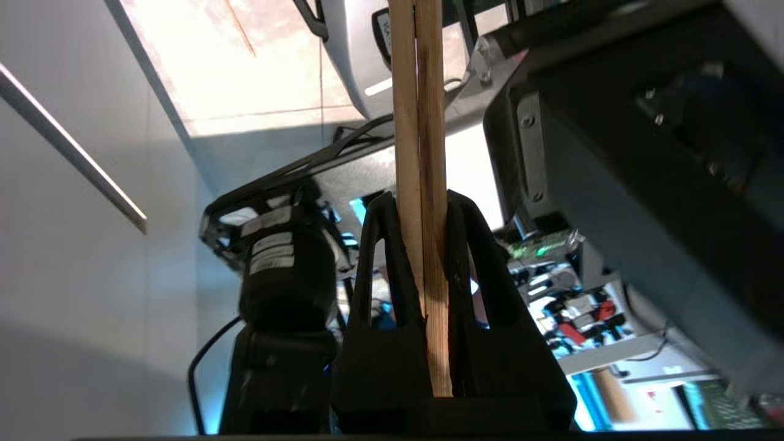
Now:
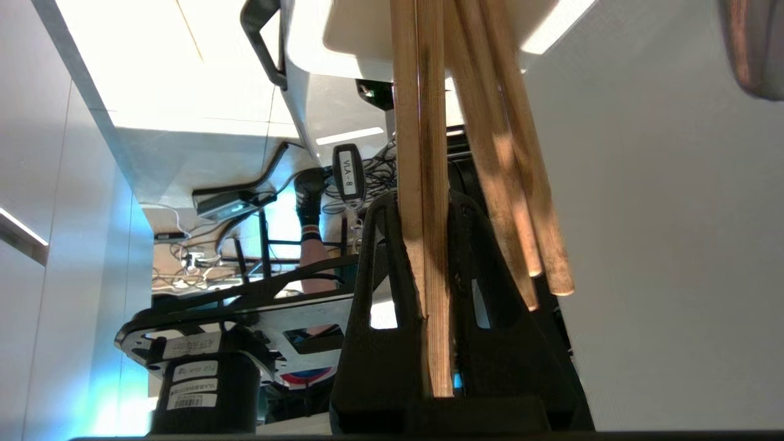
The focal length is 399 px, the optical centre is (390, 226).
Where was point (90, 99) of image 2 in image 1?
[168, 112]
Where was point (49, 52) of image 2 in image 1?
[132, 66]
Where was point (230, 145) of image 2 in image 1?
[291, 139]
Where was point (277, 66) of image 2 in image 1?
[315, 14]
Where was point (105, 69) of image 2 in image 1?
[176, 79]
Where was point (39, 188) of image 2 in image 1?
[134, 172]
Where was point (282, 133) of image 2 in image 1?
[335, 118]
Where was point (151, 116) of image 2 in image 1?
[219, 120]
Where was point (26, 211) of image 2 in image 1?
[125, 187]
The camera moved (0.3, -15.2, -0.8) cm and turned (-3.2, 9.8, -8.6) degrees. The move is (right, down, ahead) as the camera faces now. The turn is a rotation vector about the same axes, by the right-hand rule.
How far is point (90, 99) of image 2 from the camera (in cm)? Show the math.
In image 1: (168, 112)
Lens distortion: small
Corrected for the turn = (168, 112) rotated by (3.2, -9.8, 8.6) degrees = (87, 30)
Shift in y = 30 - 99 = -69 px
Pixels from centre = 30 - 226 = -196 px
Depth = (focal length * move down - pixels from centre * move ahead) / shift = (399 * (-15.2) - (-196) * (-0.8)) / (-69) = (-6064.8 - 156.8) / (-69) = -6221.6 / (-69) = 90.2 cm
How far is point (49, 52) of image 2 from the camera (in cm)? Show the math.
In image 1: (132, 66)
Lens distortion: small
Corrected for the turn = (132, 66) rotated by (3.2, -9.8, 8.6) degrees = (47, -34)
Shift in y = -34 - 52 = -86 px
Pixels from centre = -34 - 226 = -260 px
Depth = (focal length * move down - pixels from centre * move ahead) / shift = (399 * (-15.2) - (-260) * (-0.8)) / (-86) = (-6064.8 - 208) / (-86) = -6272.8 / (-86) = 72.9 cm
